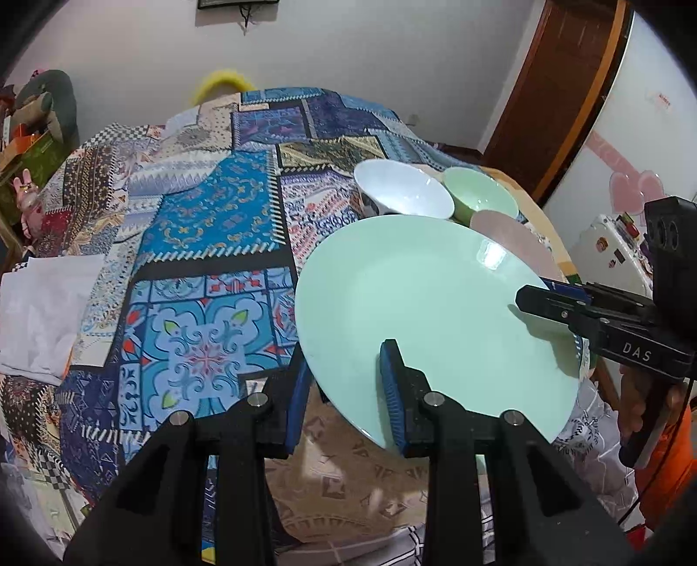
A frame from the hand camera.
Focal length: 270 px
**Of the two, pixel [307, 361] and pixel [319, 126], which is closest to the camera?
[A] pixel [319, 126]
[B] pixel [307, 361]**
[B]

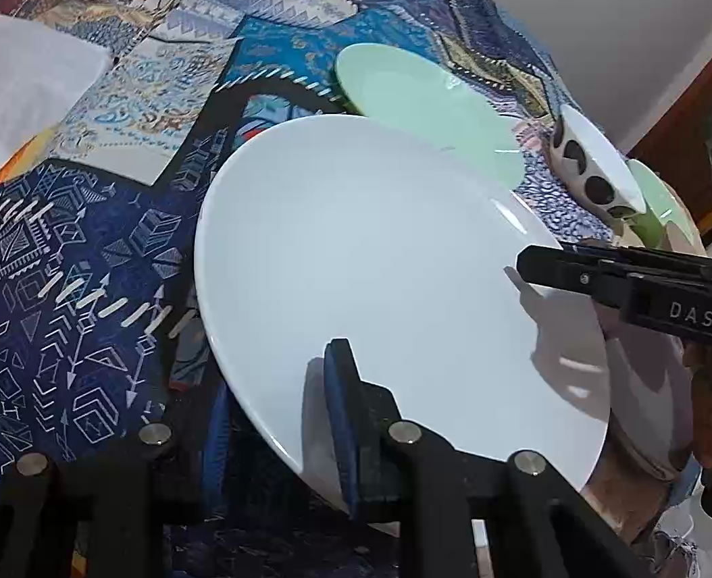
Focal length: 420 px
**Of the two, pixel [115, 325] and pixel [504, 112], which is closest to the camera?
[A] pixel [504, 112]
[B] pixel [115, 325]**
[B]

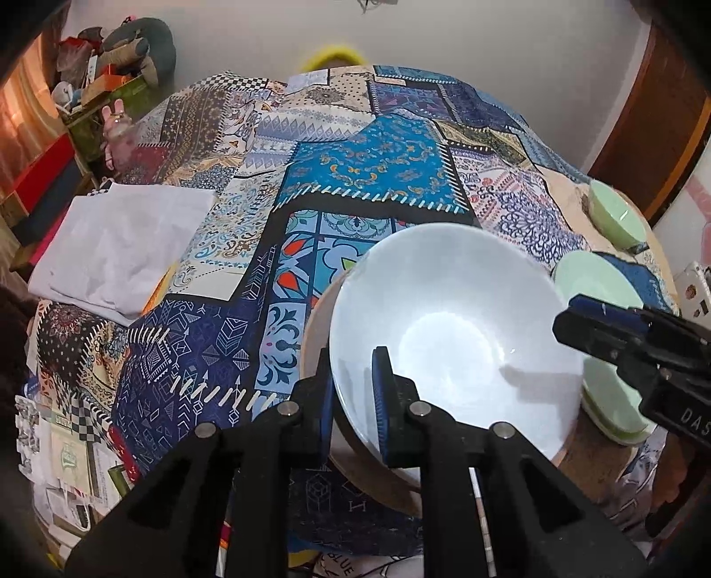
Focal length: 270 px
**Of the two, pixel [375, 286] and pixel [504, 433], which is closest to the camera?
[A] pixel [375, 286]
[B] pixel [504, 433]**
[B]

